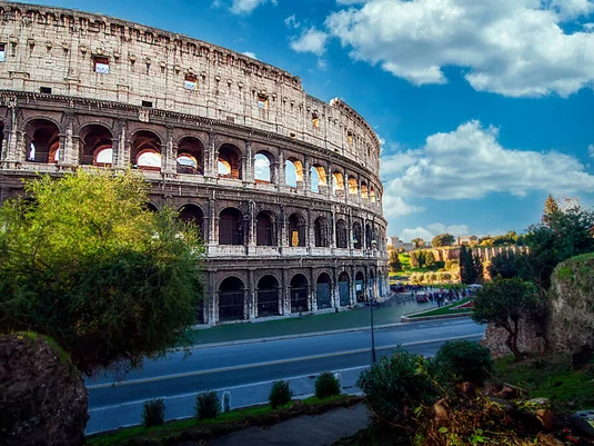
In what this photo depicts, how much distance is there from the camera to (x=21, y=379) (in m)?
5.13

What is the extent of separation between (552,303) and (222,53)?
25162 millimetres

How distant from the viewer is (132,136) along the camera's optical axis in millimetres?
23216

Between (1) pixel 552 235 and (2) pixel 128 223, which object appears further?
(1) pixel 552 235

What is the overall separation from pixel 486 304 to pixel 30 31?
92.1ft

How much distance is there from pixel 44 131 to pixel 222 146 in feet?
37.4

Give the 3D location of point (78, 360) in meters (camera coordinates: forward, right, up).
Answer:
(7.65, -4.59, -2.89)

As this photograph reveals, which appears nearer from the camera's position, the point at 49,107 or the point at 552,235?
the point at 552,235

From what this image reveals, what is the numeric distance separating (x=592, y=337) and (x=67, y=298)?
12.0 m

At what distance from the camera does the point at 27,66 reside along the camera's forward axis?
21.5 metres

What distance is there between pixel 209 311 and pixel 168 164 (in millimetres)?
9782

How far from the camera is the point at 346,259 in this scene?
31.1m

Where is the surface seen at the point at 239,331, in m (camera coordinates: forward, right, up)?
(21.46, -3.38, -6.35)

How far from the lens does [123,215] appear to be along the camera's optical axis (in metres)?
9.66

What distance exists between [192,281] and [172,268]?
1.78m

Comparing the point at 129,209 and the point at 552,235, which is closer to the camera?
the point at 129,209

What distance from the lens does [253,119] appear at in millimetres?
27449

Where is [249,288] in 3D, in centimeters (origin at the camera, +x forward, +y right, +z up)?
(2473, -322, -440)

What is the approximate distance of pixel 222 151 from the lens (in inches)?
1103

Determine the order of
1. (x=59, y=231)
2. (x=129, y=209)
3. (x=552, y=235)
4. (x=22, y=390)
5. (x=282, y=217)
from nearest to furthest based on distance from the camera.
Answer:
(x=22, y=390)
(x=59, y=231)
(x=129, y=209)
(x=552, y=235)
(x=282, y=217)

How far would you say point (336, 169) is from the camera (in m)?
32.5

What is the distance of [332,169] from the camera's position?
31900mm

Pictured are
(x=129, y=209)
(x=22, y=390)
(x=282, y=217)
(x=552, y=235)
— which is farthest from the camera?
(x=282, y=217)
